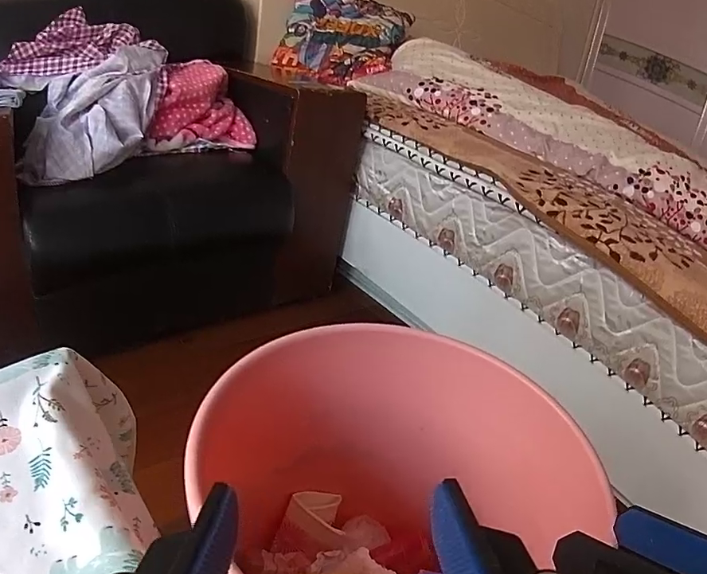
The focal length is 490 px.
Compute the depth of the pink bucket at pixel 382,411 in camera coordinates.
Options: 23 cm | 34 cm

34 cm

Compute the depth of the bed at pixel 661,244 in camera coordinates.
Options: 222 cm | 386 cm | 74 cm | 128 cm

74 cm

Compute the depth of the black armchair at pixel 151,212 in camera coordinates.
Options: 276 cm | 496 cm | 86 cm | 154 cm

86 cm

